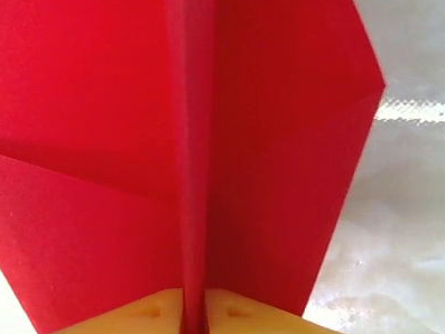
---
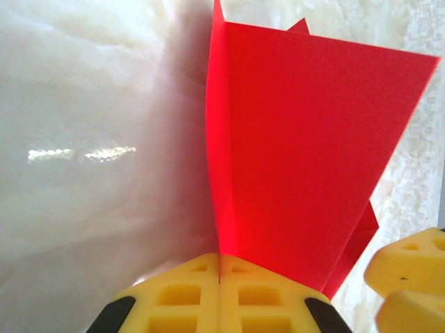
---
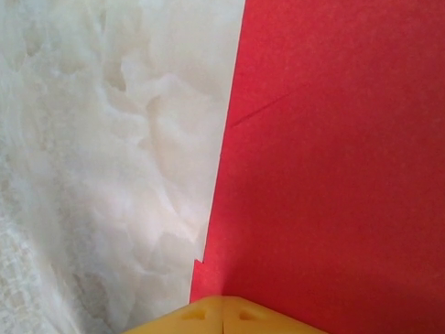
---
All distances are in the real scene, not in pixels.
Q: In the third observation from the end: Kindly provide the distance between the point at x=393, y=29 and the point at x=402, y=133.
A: A string stretched from the point at x=393, y=29 to the point at x=402, y=133 would measure 2.7 cm.
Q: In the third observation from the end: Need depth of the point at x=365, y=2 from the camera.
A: The camera sees the point at x=365, y=2 at a depth of 11.2 cm.
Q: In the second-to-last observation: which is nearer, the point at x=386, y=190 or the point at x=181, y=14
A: Measured from the camera, the closer of the point at x=386, y=190 and the point at x=181, y=14 is the point at x=181, y=14.
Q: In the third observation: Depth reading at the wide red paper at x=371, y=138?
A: The camera is separated from the wide red paper at x=371, y=138 by 5.7 cm.
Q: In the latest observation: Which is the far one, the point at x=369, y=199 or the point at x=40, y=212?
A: Of the point at x=369, y=199 and the point at x=40, y=212, the one farther from the camera is the point at x=40, y=212.
